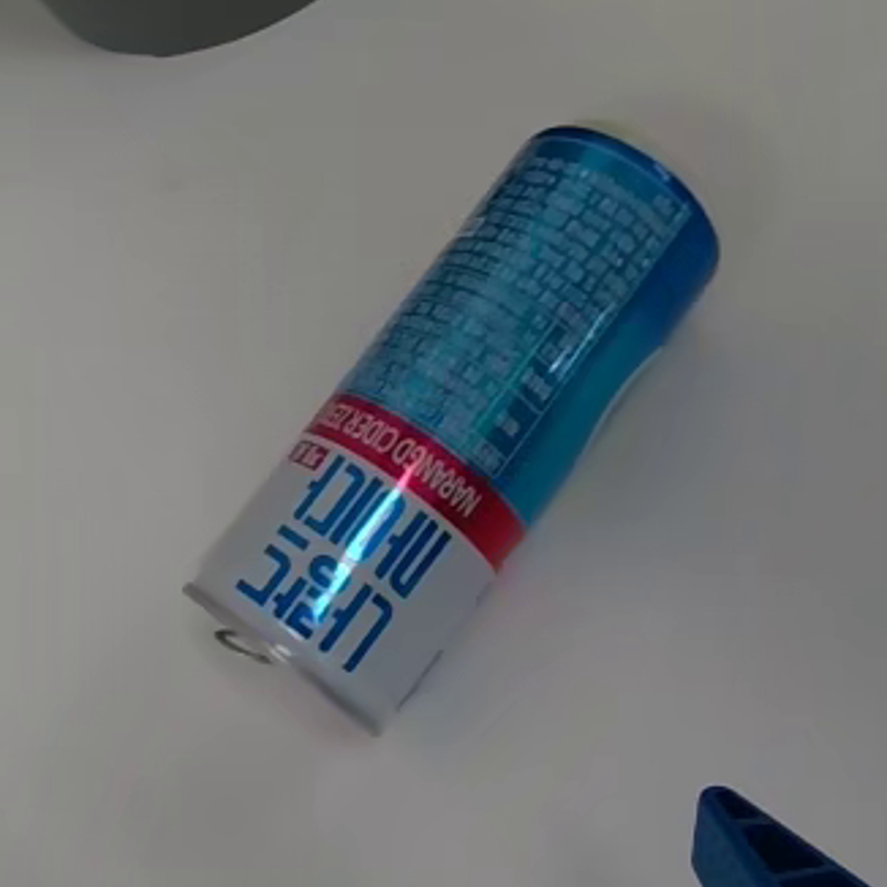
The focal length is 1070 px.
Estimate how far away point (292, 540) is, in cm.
21.0
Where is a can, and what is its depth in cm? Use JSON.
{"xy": [461, 428], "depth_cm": 21.1}
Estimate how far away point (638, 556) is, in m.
0.239
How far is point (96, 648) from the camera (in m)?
0.278
